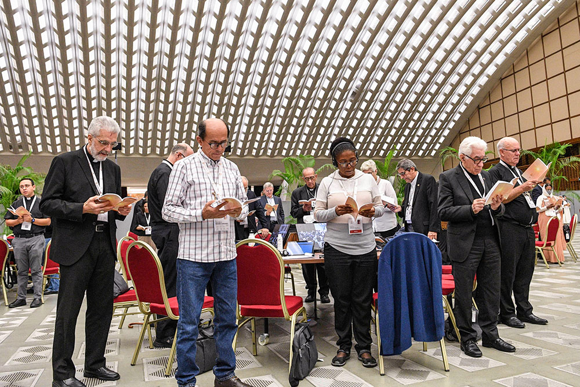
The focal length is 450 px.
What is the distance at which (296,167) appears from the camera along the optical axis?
14703 mm

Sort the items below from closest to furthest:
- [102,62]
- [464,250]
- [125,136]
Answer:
[464,250]
[102,62]
[125,136]

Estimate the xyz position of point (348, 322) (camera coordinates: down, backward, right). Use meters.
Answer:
(0.94, -3.23, 0.43)

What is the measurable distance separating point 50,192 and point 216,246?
116 centimetres

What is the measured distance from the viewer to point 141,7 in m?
16.8

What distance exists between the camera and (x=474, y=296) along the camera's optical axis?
3.71 metres

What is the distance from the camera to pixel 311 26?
62.7 ft

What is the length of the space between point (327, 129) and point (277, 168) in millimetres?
3819

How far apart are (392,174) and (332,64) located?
948 centimetres

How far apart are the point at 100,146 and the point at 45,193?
44 centimetres

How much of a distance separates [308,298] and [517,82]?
65.9 ft

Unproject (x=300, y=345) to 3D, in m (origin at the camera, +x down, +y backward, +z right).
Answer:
(1.00, -2.93, 0.07)

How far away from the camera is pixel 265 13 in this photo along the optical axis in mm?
17281

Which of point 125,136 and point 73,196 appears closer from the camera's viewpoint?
point 73,196

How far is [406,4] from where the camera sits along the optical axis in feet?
59.0

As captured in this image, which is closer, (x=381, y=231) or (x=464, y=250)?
(x=464, y=250)

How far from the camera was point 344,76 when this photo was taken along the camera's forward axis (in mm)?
22359

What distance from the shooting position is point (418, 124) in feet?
85.9

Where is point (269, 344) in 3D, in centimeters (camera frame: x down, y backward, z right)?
(128, -379, -17)

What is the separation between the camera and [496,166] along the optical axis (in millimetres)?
4141

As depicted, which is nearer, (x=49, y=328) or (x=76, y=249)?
(x=76, y=249)

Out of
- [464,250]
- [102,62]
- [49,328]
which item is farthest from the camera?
[102,62]

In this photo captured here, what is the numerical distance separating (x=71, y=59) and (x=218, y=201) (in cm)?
1926
